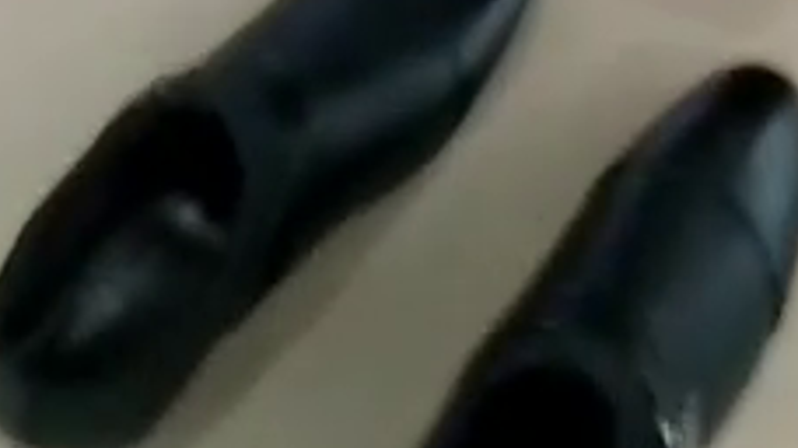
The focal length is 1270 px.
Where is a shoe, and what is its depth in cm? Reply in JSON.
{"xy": [211, 187], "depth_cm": 41.8}
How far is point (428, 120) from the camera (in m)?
0.44
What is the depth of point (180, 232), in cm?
42.4
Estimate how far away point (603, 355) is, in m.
0.36
